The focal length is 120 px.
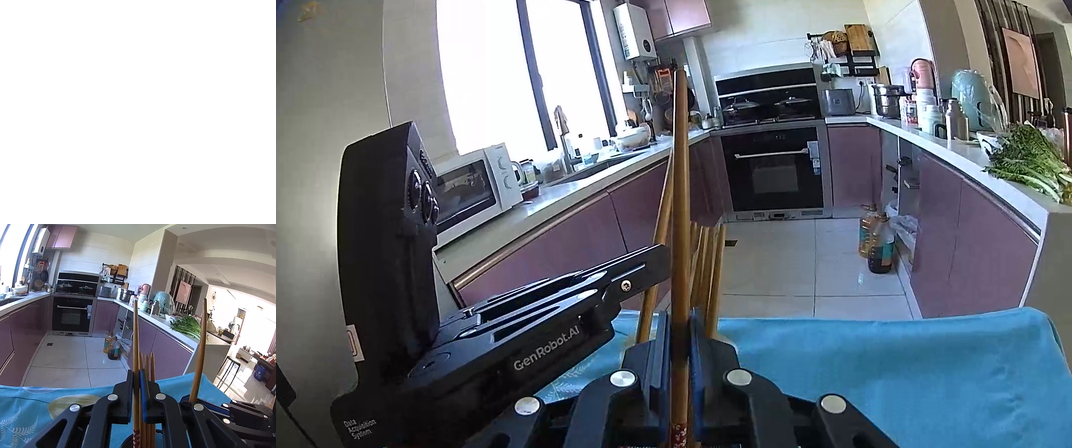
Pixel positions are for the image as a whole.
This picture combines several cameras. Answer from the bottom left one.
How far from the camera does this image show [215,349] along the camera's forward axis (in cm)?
77.6

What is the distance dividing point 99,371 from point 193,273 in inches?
155.42

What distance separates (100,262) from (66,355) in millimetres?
2077

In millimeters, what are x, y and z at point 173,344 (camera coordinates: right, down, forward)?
(249, 61, 845)

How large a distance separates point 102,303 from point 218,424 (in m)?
2.34

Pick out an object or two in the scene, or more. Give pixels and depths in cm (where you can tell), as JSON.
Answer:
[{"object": "single wooden chopstick", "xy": [136, 352], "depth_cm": 13.6}, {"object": "turquoise floral tablecloth", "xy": [20, 410]}]

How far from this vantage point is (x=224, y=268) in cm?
229.1

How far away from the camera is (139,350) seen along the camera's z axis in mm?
1303

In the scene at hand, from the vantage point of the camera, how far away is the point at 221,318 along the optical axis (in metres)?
4.51

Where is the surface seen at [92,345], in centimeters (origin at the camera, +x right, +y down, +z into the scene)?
(-78.2, 16.5, 203.6)

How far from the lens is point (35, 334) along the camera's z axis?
1266 millimetres

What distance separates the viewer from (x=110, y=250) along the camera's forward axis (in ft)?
7.46

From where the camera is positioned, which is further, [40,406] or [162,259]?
[162,259]

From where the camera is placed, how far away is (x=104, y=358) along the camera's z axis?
179.0 cm

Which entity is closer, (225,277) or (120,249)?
(120,249)

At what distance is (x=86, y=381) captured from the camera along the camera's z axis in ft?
4.06

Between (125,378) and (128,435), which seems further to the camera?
(125,378)

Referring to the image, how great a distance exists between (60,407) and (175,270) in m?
3.89
